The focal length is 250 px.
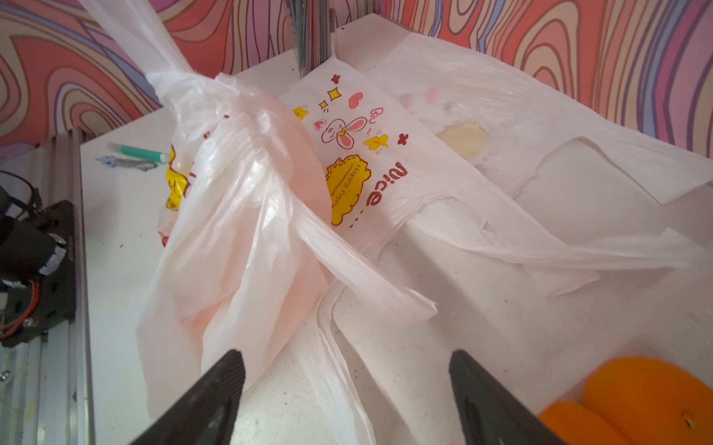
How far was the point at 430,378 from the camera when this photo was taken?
233mm

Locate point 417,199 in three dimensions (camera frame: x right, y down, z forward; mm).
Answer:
(94, -27, 321)

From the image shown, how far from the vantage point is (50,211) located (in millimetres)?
372

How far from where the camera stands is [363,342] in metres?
0.254

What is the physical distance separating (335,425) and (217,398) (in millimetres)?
193

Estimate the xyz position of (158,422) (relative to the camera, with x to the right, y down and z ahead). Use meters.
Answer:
(-0.045, 0.046, 0.060)

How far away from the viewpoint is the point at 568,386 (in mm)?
216

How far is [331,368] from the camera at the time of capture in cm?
24.4

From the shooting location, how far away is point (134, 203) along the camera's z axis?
38.3 cm

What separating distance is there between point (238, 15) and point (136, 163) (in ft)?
1.187

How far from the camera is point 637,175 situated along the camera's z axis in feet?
1.027

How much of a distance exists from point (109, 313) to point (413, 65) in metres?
0.571

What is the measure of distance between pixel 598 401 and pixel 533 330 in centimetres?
6.5

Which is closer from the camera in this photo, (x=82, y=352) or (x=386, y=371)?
(x=386, y=371)

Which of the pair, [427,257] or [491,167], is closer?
[427,257]

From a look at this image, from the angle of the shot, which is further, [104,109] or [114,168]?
[104,109]

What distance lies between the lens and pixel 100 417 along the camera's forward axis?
24.4 cm
